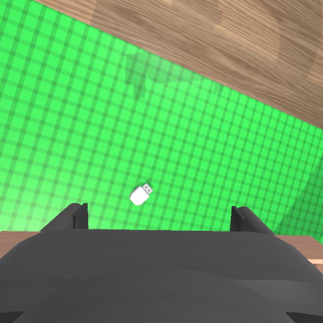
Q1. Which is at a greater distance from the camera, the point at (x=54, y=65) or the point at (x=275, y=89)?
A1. The point at (x=275, y=89)

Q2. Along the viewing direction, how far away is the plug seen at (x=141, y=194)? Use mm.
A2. 316mm

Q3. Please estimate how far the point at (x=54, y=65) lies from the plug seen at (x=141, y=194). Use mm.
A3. 190mm

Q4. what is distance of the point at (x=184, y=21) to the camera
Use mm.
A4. 979mm

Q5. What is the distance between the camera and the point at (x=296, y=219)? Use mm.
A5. 406mm

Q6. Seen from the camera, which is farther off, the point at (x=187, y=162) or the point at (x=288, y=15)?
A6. The point at (x=288, y=15)

